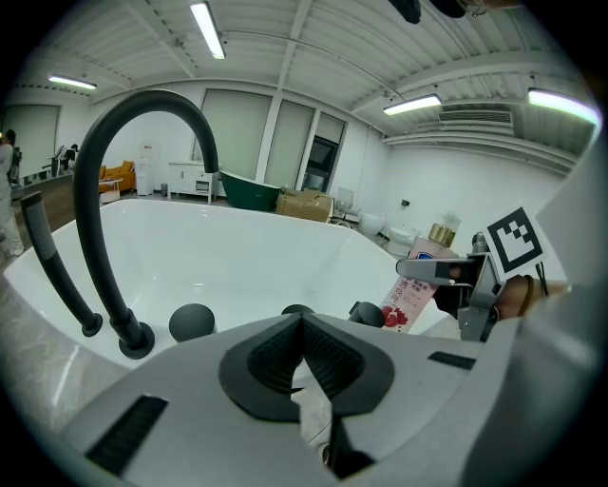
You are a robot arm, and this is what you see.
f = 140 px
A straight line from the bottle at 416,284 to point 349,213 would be 3.3 m long.
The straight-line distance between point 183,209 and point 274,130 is 3.2 m.
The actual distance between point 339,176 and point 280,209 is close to 2.2 m.
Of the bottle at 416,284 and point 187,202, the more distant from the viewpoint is point 187,202.
